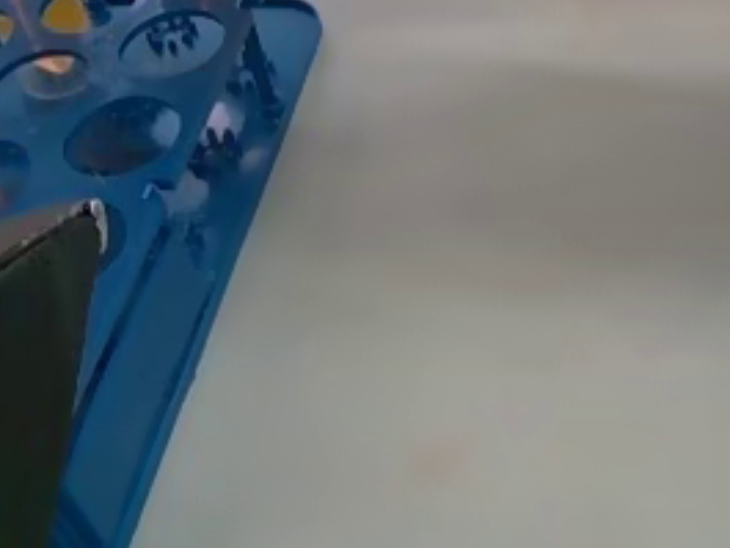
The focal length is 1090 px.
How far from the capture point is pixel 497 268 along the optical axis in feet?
0.91

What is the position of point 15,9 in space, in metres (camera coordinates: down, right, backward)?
(-0.072, -0.095, -0.289)

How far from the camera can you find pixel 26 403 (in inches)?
3.20

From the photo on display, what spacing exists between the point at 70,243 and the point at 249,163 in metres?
0.21

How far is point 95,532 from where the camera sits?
8.90 inches

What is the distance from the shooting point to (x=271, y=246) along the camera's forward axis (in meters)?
0.30

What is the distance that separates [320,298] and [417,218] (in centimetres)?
3.5

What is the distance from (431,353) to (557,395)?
0.107 ft

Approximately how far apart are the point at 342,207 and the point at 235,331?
0.157 ft

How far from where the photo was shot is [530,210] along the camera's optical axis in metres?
0.29

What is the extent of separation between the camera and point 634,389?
0.805 ft

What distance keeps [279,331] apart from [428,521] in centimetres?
6.8

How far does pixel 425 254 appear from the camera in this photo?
0.28 metres

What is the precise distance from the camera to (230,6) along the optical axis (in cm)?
27.2

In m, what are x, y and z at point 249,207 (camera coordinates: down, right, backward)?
(-0.019, -0.032, -0.302)

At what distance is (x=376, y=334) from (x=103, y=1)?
11.8 centimetres

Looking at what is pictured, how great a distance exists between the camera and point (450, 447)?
24.5 centimetres

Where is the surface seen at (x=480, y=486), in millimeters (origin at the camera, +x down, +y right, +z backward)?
(45, 25, -238)
